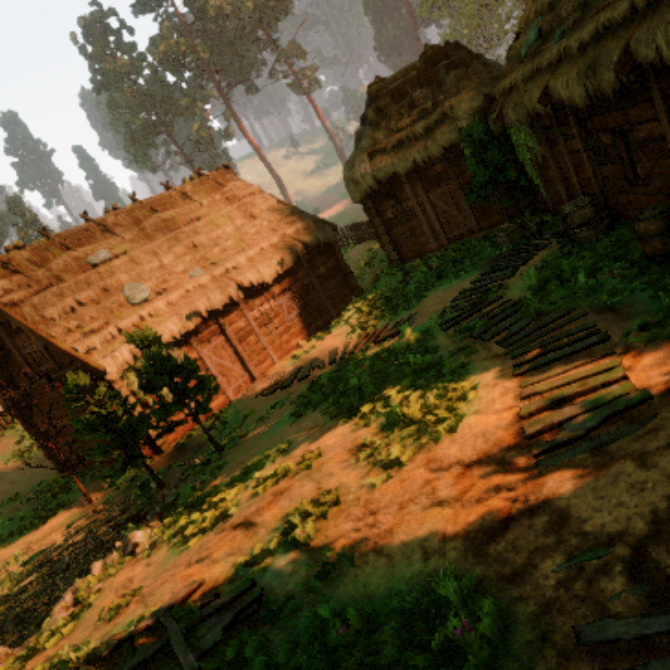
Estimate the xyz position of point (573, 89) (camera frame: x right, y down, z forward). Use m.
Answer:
(5.04, -5.12, 12.18)

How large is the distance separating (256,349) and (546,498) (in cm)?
1847

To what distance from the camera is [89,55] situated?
70841mm

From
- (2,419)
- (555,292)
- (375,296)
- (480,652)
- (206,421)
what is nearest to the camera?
(480,652)

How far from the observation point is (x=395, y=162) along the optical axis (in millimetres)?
21790

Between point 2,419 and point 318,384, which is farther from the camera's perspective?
point 2,419

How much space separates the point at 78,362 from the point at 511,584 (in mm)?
17068

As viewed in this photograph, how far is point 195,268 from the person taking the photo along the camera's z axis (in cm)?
2309

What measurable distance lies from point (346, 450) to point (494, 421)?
284 centimetres

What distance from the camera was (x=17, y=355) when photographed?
2273cm

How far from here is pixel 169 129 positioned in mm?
68785

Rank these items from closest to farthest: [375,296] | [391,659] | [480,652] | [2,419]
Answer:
1. [480,652]
2. [391,659]
3. [375,296]
4. [2,419]

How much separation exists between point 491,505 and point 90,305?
58.9ft

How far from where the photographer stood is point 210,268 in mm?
23310

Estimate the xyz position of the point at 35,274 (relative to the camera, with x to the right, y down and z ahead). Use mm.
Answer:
(-9815, -1905, 21561)

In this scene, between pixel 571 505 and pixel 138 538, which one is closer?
pixel 571 505

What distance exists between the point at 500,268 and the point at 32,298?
49.1 ft

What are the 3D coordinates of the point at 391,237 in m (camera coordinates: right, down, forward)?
(2.41, -3.84, 23.89)

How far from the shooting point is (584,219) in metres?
13.7

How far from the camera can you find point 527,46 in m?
15.8

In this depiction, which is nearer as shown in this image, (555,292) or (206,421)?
(555,292)

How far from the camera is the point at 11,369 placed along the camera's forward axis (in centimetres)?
2397

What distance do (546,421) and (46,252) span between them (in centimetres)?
2044
